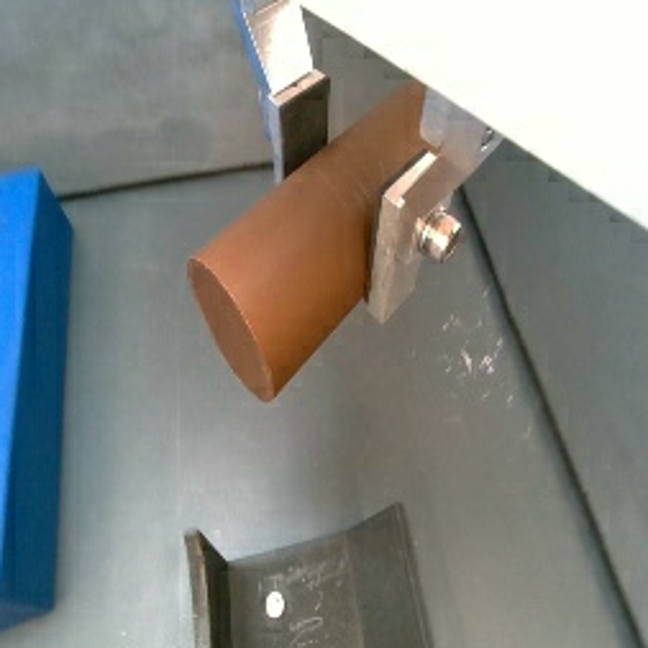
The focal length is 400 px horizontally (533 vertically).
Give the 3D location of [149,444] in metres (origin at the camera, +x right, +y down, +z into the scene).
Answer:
(-0.116, 0.060, 0.263)

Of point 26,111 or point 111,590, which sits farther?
point 26,111

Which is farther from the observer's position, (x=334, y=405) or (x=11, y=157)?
(x=11, y=157)

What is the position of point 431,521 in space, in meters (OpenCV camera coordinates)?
(0.066, 0.092, 0.248)

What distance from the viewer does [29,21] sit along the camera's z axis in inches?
12.37

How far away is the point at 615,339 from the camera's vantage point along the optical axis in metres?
0.252

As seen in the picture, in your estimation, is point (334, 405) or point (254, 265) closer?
point (254, 265)

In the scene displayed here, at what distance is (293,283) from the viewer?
0.391ft

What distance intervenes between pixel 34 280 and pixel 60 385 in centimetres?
5.6

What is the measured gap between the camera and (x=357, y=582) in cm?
22.5

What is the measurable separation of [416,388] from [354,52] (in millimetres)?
228

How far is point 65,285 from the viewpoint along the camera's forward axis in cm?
30.6

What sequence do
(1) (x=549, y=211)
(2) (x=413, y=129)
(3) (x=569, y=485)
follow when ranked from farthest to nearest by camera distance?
(1) (x=549, y=211)
(3) (x=569, y=485)
(2) (x=413, y=129)

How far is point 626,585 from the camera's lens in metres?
0.226

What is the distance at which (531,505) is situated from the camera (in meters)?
0.253

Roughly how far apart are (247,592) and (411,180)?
19.3cm

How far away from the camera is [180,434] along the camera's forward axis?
10.49 inches

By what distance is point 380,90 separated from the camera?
364mm

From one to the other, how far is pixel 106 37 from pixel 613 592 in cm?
46.4

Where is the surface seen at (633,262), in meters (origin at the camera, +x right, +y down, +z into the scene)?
(0.195, -0.029, 0.254)

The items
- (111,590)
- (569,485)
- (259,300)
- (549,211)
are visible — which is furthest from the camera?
(549,211)

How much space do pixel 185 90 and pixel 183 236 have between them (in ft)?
0.314

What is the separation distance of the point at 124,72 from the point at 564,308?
1.213 feet
